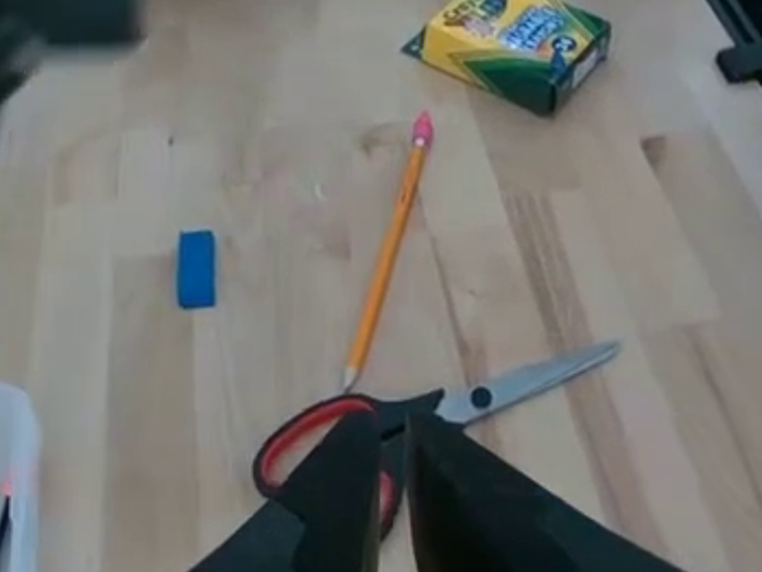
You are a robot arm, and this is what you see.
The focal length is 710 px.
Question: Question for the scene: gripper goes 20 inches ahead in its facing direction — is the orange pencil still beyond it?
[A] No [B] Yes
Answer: [A]

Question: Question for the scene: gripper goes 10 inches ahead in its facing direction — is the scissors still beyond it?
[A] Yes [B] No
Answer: [B]

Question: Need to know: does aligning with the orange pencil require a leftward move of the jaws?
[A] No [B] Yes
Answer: [A]

